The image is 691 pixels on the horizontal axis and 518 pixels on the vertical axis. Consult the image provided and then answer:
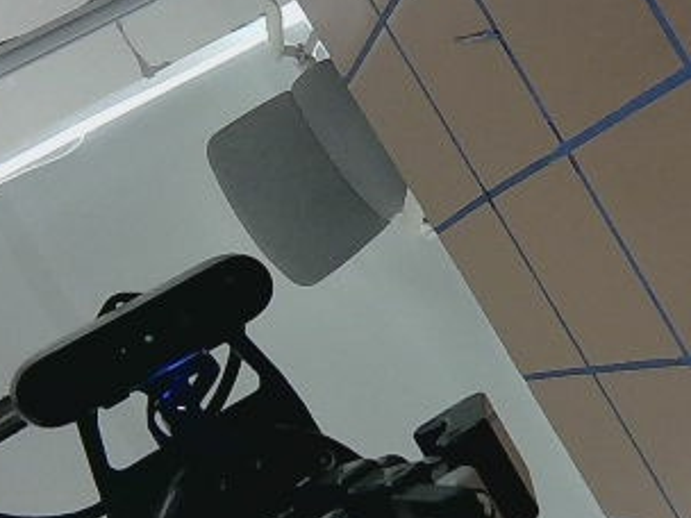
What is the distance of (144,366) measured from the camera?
13.09 inches

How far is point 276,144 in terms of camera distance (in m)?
2.232

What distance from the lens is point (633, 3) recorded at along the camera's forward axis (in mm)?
791

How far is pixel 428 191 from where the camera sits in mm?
1418

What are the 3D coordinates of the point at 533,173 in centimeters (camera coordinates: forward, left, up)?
(109.8, -19.7, 9.0)

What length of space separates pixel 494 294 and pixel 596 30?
1.965ft

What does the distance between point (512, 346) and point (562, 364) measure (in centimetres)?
14.0

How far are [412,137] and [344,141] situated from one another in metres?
0.805

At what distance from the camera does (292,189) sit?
2.221 m

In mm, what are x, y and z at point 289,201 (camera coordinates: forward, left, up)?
(2242, 117, 122)

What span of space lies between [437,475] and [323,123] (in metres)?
1.954

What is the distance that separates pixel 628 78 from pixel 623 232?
0.617 ft

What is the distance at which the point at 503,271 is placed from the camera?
4.340ft

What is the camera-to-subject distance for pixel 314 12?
143.1 cm

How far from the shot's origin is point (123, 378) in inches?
13.04

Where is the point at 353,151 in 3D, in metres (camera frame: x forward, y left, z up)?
(2.160, -0.017, 0.220)

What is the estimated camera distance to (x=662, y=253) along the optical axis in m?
0.946
